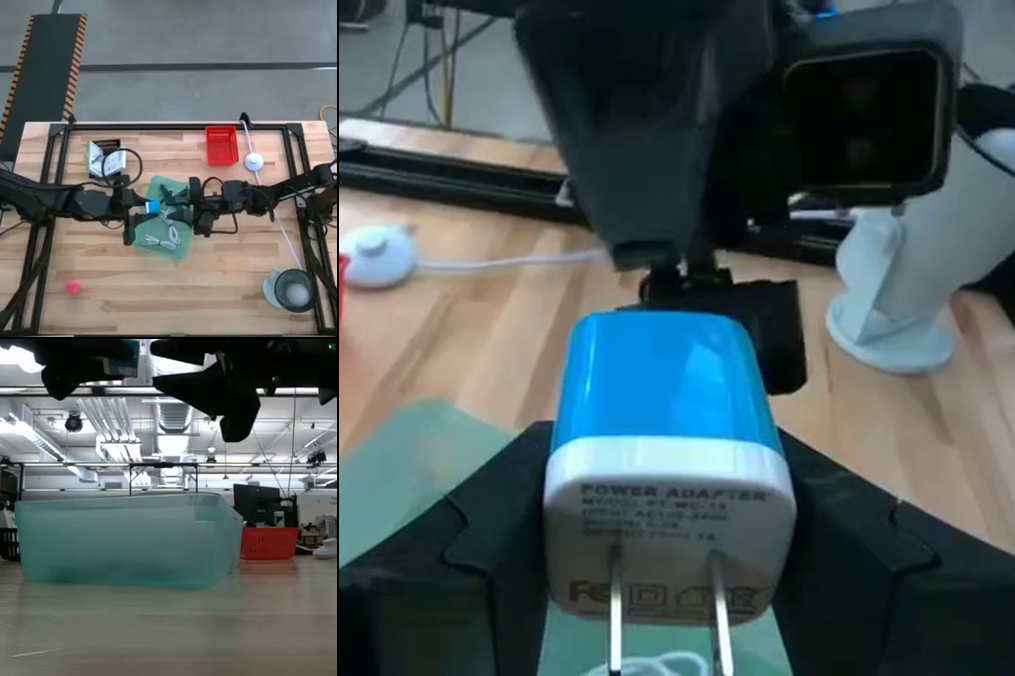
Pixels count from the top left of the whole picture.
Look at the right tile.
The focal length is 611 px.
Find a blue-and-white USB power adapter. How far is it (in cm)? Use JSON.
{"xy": [666, 442], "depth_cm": 7.3}
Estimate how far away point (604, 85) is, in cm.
13.4
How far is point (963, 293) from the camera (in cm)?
58.4
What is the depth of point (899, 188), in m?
0.191
